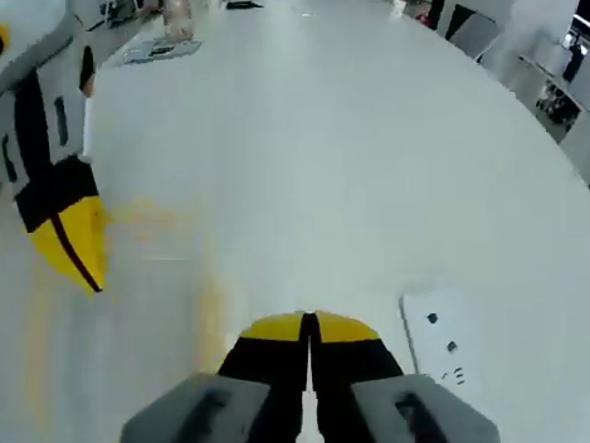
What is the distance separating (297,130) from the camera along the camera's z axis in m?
0.33

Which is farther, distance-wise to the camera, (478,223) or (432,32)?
(432,32)

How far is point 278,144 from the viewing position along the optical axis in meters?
0.31

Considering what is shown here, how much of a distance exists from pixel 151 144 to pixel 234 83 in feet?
0.60

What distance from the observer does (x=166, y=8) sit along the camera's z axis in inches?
16.62

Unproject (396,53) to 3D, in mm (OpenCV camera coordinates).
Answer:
(264, -435, 555)

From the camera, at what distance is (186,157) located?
0.964 feet

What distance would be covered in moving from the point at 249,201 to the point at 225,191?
0.095 ft

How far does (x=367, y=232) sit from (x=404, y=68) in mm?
465

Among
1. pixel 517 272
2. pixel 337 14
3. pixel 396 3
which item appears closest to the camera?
pixel 517 272

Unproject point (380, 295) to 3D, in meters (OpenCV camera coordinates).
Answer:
(0.073, 0.065, 0.217)

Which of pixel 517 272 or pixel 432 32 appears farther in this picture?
pixel 432 32

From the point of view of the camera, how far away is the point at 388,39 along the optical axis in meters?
0.63

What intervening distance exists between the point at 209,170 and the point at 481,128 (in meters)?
0.47

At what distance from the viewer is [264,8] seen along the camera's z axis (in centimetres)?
78.7

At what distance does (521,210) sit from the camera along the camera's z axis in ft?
0.92

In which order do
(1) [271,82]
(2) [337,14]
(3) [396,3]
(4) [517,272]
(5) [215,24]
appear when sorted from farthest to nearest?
(3) [396,3] > (2) [337,14] > (5) [215,24] > (1) [271,82] > (4) [517,272]

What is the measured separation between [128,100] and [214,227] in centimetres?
33.8

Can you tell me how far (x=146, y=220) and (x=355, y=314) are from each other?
0.714 ft

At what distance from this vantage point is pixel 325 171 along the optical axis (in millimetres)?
293

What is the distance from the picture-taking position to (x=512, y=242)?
25.1 centimetres

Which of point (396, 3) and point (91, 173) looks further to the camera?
point (396, 3)

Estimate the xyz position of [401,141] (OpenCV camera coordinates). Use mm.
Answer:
(148, -109, 335)
